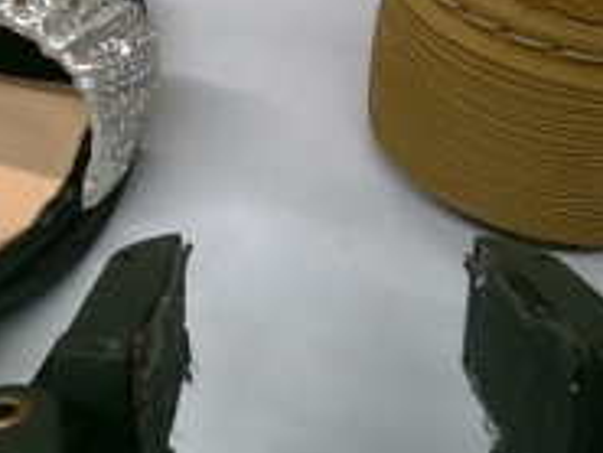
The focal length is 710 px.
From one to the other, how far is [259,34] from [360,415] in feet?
0.40

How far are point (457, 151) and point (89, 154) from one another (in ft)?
0.27

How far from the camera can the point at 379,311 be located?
0.15 m

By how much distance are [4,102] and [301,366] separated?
9.9 cm

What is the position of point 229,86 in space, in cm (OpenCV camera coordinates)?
(-2.0, -3.9, 19.7)

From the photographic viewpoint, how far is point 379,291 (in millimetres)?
154

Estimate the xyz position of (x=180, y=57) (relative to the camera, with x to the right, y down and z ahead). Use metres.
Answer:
(-0.035, -0.049, 0.206)

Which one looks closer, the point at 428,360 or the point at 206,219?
the point at 428,360

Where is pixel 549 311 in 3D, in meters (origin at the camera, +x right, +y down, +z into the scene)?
(0.027, 0.009, 0.079)

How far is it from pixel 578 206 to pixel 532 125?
0.070 ft

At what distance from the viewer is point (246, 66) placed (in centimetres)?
20.1

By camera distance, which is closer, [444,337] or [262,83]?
[444,337]

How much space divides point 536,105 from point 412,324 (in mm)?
50

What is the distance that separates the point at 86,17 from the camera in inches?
5.92

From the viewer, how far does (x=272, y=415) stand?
138mm

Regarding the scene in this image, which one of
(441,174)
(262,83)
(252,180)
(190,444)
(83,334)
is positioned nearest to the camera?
(83,334)

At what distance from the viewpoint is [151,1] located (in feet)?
0.73

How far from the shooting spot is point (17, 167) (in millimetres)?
159

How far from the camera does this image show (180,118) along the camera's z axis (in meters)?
0.19

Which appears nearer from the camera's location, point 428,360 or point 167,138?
point 428,360

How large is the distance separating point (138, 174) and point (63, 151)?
0.02 m

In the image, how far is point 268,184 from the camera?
0.17 m

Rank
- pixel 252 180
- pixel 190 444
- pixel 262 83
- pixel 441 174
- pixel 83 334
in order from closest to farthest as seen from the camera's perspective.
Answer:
pixel 83 334 → pixel 190 444 → pixel 441 174 → pixel 252 180 → pixel 262 83
